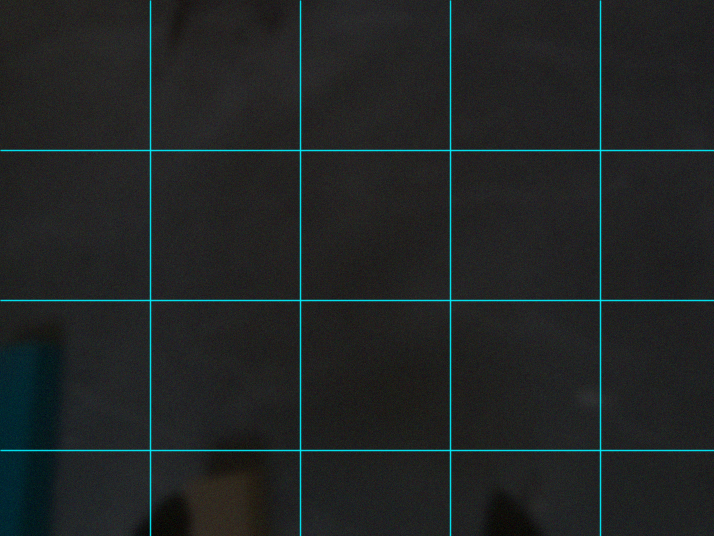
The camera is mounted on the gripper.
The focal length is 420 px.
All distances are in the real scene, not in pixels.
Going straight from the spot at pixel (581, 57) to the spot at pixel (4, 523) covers 11.6 inches.
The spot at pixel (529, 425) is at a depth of 5.8 inches.
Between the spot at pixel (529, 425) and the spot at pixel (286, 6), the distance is 8.7 inches.
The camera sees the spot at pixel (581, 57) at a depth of 7.3 inches.
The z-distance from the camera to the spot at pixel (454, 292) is 6.5 inches.
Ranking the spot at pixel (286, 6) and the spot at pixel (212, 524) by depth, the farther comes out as the spot at pixel (286, 6).
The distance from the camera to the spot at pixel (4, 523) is 6.1 inches.
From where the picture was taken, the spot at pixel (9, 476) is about 6.4 inches away.
